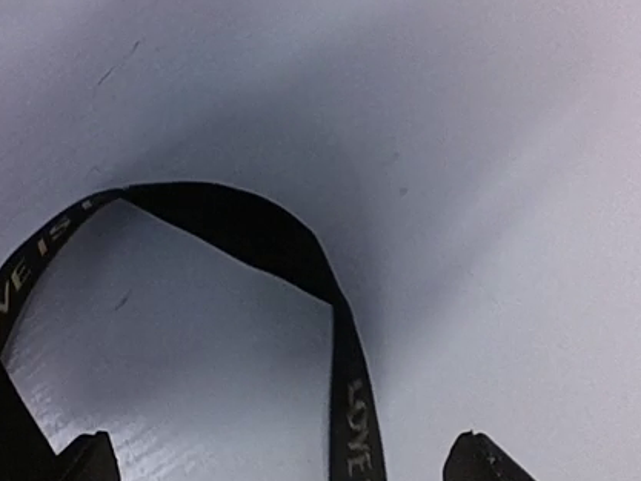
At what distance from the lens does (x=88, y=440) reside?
0.09 m

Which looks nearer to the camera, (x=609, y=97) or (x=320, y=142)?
(x=320, y=142)

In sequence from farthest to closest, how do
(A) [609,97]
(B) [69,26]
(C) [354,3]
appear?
(A) [609,97] → (C) [354,3] → (B) [69,26]

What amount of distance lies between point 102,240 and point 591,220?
180 millimetres

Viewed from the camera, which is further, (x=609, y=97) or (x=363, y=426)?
(x=609, y=97)

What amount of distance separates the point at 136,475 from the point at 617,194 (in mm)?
211

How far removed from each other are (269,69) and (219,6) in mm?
25

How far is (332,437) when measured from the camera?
0.16 m

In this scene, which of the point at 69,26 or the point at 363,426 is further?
the point at 363,426

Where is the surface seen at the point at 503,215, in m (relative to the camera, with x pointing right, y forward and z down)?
(0.065, 0.179, -0.008)

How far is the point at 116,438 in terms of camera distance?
0.467 ft

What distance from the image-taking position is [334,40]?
156 mm

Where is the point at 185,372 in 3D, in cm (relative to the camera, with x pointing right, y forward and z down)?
(-3.9, 14.8, 3.9)

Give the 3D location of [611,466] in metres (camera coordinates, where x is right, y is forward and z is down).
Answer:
(0.139, 0.209, 0.109)

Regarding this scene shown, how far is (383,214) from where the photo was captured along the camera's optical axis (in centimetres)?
16.4

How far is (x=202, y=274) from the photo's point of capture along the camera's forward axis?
5.79 inches

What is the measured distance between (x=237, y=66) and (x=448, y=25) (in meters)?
0.08

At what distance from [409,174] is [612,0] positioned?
14.1cm

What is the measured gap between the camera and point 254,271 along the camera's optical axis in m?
0.15

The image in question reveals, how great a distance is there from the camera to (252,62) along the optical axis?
0.488 ft

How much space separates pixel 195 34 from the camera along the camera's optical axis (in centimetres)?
14.3

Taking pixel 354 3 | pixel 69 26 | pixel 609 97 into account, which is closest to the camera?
pixel 69 26

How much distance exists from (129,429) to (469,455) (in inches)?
3.96
